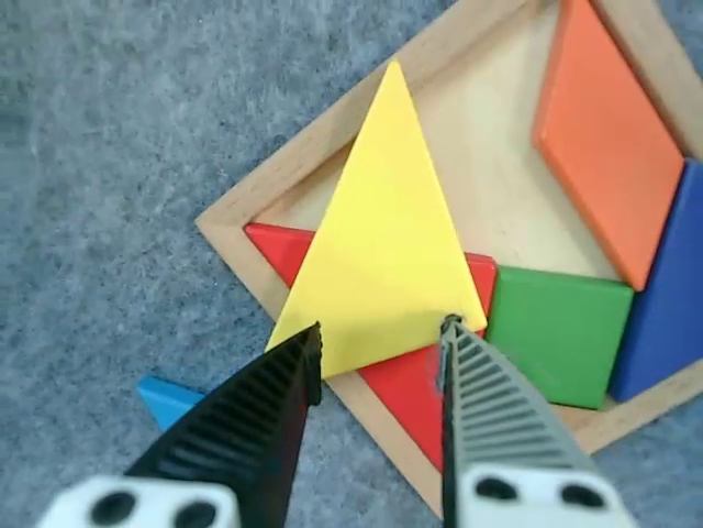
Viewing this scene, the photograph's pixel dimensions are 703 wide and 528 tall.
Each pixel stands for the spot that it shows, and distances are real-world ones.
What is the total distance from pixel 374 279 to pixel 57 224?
0.314ft

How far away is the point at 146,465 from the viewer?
3.23 inches

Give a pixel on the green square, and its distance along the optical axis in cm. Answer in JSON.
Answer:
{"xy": [555, 336], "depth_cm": 13.2}

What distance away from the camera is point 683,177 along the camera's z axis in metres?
0.122

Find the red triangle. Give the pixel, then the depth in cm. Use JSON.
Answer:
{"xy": [412, 385], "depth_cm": 14.0}

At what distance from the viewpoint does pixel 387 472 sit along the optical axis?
0.158m

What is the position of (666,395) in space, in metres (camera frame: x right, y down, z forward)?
(0.087, 0.036, 0.137)

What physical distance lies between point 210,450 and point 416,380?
68 mm

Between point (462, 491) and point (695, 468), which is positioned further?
point (695, 468)

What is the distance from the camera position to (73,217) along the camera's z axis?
146 mm

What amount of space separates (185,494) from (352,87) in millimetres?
102

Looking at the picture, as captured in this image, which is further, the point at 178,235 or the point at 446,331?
the point at 178,235

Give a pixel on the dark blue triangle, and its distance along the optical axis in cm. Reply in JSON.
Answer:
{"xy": [665, 298], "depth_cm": 12.9}

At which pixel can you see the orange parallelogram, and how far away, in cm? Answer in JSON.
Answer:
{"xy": [604, 144], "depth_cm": 12.1}

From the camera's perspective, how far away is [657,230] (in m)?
0.124

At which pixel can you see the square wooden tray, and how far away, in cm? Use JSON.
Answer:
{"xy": [283, 177], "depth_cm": 12.9}

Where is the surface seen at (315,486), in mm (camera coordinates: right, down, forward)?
(-11, 72, 162)

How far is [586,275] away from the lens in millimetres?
135

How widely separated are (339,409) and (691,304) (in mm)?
101

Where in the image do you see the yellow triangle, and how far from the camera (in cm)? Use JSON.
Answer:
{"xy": [385, 243], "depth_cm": 12.3}

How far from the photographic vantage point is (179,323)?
5.95 inches

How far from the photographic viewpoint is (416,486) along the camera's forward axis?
149 millimetres
